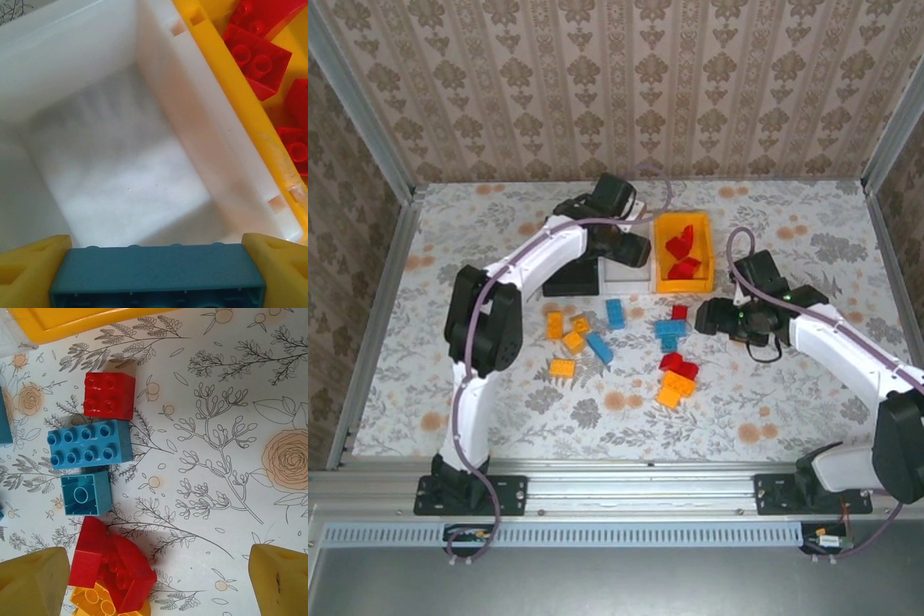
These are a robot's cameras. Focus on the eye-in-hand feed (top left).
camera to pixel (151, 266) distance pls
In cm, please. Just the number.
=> 7.0
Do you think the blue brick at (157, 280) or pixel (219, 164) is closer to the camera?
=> blue brick at (157, 280)
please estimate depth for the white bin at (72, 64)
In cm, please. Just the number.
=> 14.5
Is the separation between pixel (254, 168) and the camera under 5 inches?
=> Yes.
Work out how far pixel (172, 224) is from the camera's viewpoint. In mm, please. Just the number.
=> 179
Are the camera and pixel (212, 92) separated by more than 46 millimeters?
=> Yes.
